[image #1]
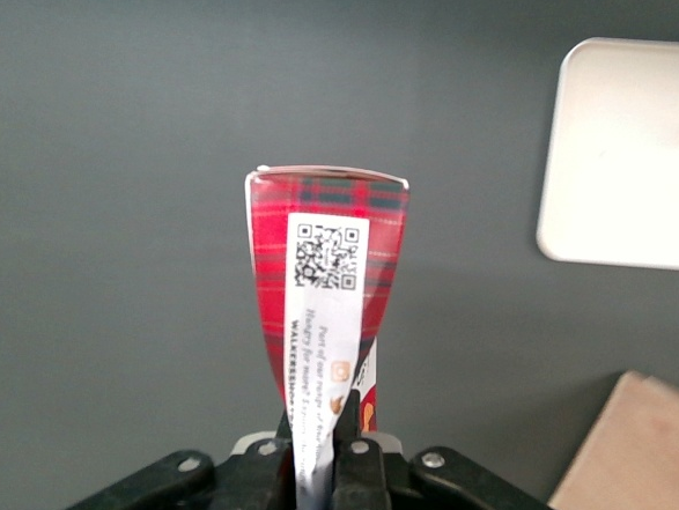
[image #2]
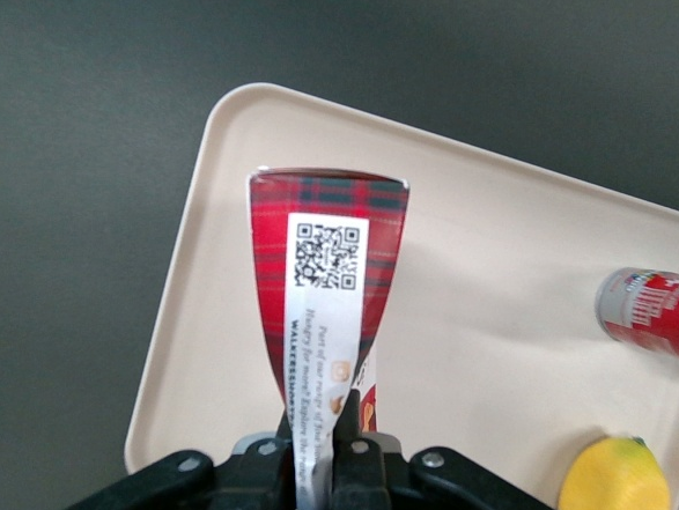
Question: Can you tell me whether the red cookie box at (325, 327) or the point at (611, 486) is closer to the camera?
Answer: red cookie box at (325, 327)

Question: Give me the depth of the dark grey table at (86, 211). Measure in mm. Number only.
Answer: 280

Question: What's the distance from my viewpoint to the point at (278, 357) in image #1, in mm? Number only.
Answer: 110

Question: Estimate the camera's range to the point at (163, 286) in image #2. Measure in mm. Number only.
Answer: 286

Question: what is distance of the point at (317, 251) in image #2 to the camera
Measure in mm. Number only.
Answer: 108

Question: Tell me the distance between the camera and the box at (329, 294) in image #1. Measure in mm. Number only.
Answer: 108

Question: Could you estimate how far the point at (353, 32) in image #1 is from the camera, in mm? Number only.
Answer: 546

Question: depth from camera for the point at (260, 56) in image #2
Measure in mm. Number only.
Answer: 284

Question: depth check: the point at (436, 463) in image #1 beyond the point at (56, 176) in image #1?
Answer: nope

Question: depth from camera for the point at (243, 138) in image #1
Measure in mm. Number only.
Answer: 573

